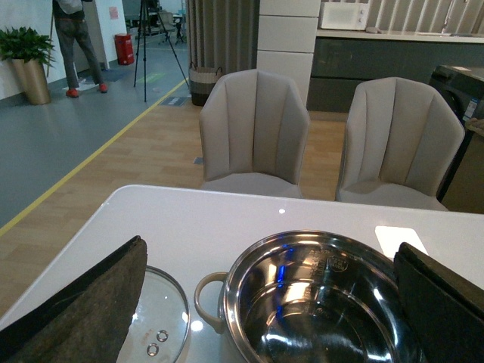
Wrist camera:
Measured at the fingertips, my distance to the pot at (325, 302) is 15.7 in.
